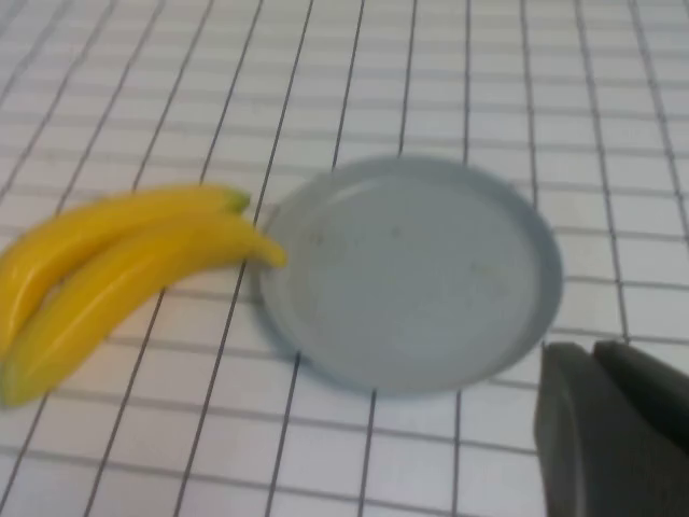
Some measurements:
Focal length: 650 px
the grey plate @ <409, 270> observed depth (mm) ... 426
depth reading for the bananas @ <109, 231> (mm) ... 424
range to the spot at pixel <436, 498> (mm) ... 350
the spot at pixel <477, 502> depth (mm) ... 348
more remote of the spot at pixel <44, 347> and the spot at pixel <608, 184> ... spot at pixel <608, 184>
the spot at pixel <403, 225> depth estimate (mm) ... 446
